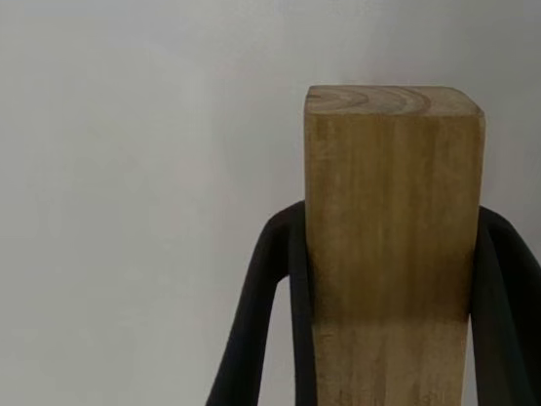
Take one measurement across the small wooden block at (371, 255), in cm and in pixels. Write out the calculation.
True size ≈ 2.9 cm
Endpoints: (309, 255), (472, 255)
Size in the image = 472 − 309 = 163 px
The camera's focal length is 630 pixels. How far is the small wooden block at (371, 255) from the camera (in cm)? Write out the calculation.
Distance from the camera = focal length × true size ÷ size in the image = 630 × 2.9 ÷ 163 = 11.2 cm
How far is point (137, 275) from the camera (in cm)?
16.5
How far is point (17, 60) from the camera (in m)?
0.15
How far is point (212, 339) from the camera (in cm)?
17.0
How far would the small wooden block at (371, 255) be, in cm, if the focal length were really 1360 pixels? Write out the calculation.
Distance from the camera = focal length × true size ÷ size in the image = 1360 × 2.9 ÷ 163 = 24.2 cm
